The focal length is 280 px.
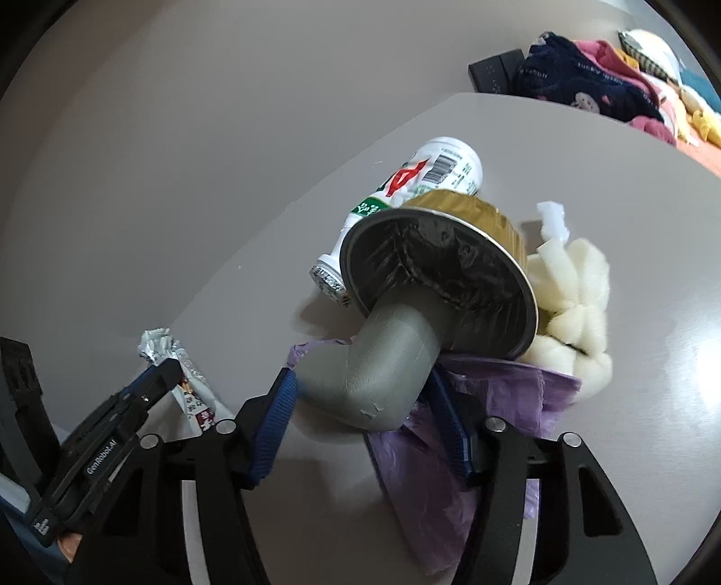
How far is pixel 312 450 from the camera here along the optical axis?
13.4 centimetres

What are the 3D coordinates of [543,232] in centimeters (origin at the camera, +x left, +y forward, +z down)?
(-10.0, 12.5, -3.9)

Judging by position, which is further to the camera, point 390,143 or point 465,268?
point 390,143

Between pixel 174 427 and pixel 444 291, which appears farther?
pixel 174 427

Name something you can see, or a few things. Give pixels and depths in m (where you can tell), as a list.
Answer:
- white bottle (419, 181): 0.160 m
- purple plastic bag (446, 473)
- wrapper (193, 391): 0.155 m
- tipped gold tin can (450, 269): 0.105 m

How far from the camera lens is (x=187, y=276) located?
303 mm

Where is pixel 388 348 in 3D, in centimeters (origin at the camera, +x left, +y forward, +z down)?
(-1.0, 10.1, 1.7)

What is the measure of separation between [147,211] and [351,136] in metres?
0.27

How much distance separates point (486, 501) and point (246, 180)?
1.113 ft

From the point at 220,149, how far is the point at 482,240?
298 mm

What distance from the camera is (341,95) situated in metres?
0.27

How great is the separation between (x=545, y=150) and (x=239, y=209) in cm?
32.7

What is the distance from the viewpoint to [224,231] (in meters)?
0.30

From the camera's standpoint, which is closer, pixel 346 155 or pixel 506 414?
pixel 506 414

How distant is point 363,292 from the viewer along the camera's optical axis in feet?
0.38

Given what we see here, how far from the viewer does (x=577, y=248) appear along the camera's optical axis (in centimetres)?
9.6

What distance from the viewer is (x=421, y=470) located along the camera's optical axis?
99 mm

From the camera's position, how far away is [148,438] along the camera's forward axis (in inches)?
2.36
